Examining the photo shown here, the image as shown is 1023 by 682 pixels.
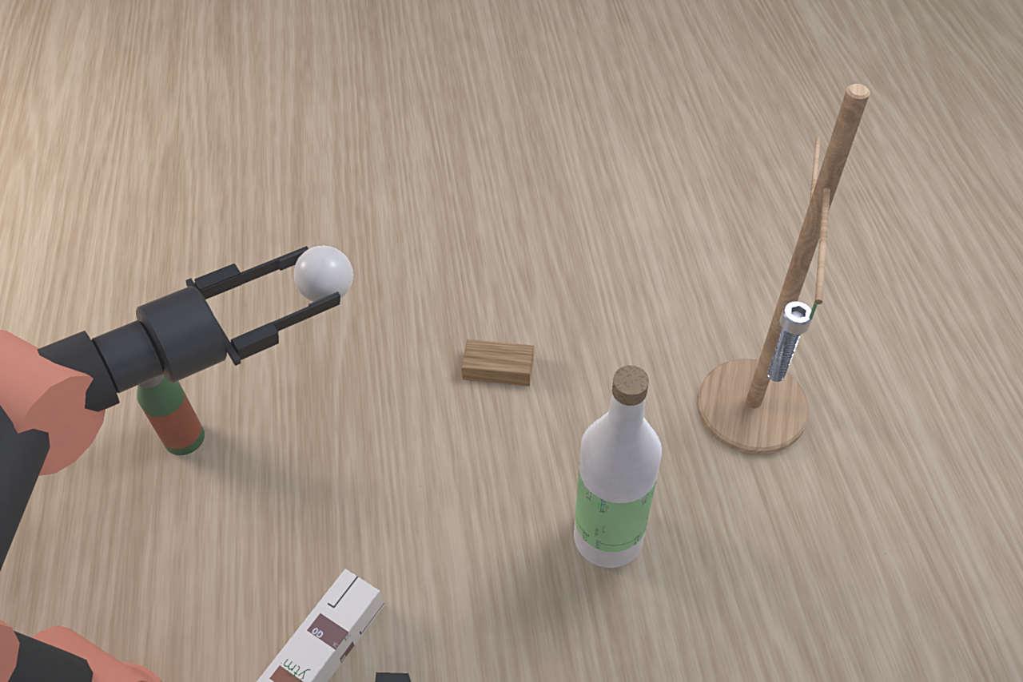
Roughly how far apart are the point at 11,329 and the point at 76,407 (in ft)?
1.690

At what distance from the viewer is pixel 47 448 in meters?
0.799

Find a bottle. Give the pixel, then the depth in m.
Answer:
(171,415), 1.067 m

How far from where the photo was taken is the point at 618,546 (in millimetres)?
996

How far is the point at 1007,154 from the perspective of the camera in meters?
1.404

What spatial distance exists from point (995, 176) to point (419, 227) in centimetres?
81.5

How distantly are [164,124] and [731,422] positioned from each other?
954mm

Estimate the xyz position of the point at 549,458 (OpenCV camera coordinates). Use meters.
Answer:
(0.044, 0.136, 1.119)

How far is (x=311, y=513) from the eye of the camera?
108.2 cm

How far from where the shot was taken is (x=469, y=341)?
1.187 m

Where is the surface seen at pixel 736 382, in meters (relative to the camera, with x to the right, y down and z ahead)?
(0.268, 0.049, 1.160)

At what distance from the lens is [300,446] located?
3.720 ft

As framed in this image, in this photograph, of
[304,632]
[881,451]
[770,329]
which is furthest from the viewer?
[881,451]

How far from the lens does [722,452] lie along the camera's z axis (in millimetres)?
1120

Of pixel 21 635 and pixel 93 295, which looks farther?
pixel 93 295

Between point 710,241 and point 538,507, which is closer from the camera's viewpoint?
point 538,507

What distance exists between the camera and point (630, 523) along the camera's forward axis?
3.144ft

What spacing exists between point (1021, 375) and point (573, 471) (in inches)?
22.06

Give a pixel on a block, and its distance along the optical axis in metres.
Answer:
(498, 362), 1.167 metres
